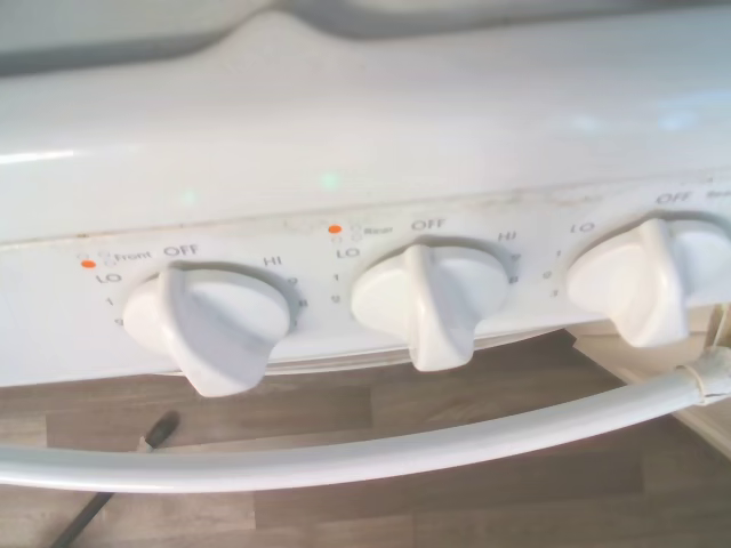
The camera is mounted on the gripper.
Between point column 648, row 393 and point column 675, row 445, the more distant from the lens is point column 675, row 445.
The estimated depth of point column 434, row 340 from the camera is 7.8 inches.
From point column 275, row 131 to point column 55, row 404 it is 40.8 inches.
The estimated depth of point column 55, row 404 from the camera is 41.6 inches.
